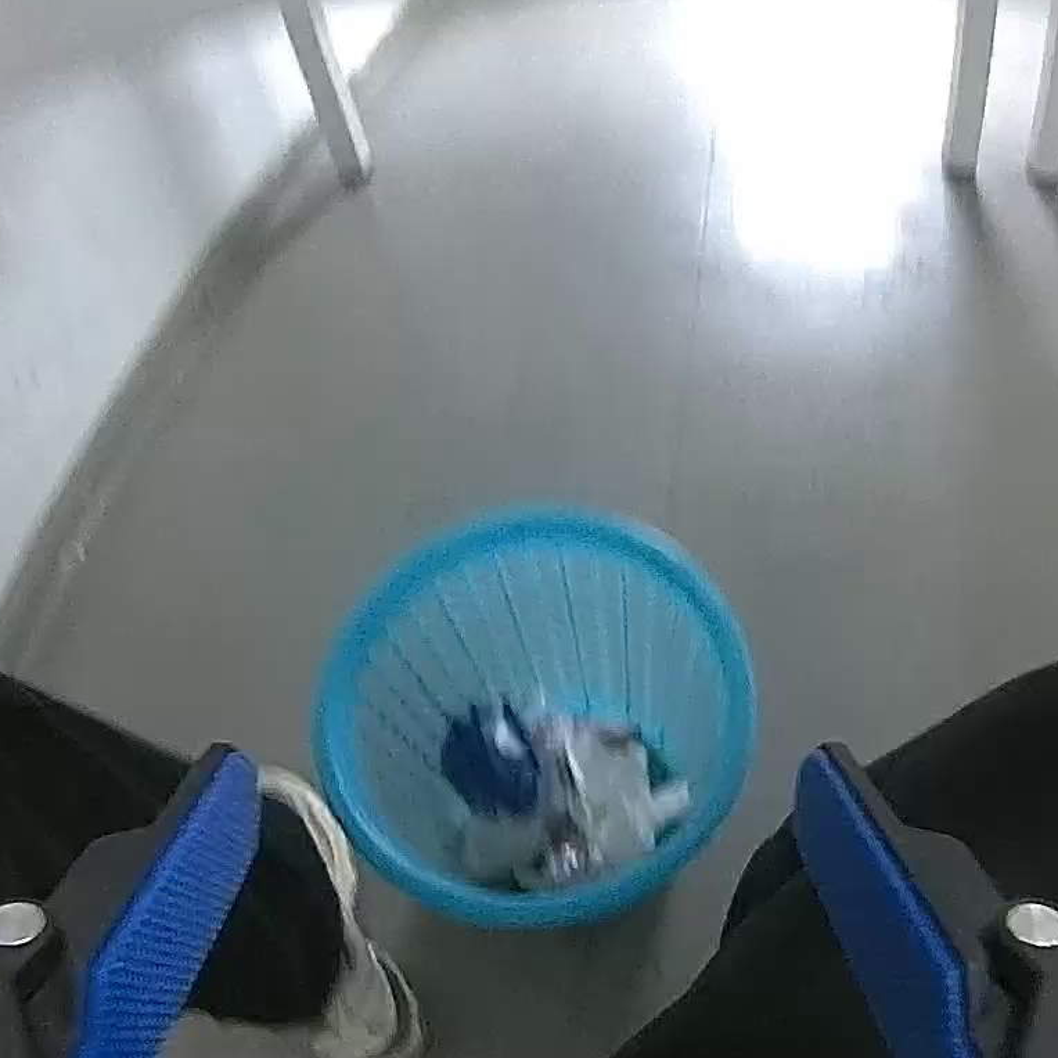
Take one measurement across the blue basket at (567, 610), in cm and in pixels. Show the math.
Physical size ≈ 26.3 cm
Edge pixels: (382, 873), (691, 564)
Apparent size = √((691 − 382)² + (873 − 564)²) = 437 px
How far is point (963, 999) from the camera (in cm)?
6.5
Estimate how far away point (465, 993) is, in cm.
61.9
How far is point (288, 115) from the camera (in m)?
1.346
